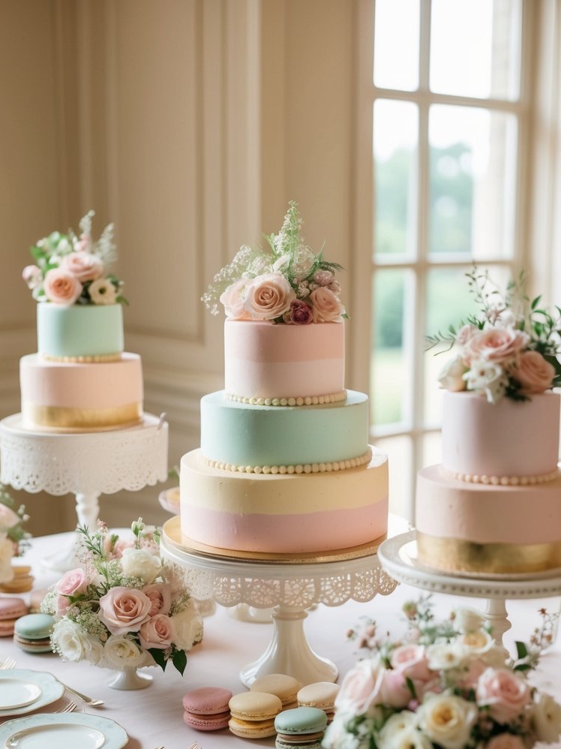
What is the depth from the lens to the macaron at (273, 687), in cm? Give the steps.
Opposite edges: (253, 682), (296, 706)
Actual size across the line of sight ~ 10.1 cm
Size in pixels = sqrt((296 - 253)**2 + (706 - 682)**2) = 49 px
Focal length ~ 1080 px
Depth = focal length * actual size / size in pixels = 1080 * 10.1 / 49 = 222.6 cm
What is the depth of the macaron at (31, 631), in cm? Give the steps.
Opposite edges: (13, 629), (53, 629)
Actual size across the line of sight ~ 9.4 cm
Size in pixels = 53 - 13 = 40 px
Depth = focal length * actual size / size in pixels = 1080 * 9.4 / 40 = 253.8 cm
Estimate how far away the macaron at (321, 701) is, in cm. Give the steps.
Opposite edges: (297, 694), (337, 694)
Actual size across the line of sight ~ 8.0 cm
Size in pixels = 337 - 297 = 40 px
Depth = focal length * actual size / size in pixels = 1080 * 8.0 / 40 = 216.0 cm
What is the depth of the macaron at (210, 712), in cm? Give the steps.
Opposite edges: (183, 709), (229, 709)
Actual size across the line of sight ~ 9.2 cm
Size in pixels = 229 - 183 = 46 px
Depth = focal length * actual size / size in pixels = 1080 * 9.2 / 46 = 216.0 cm
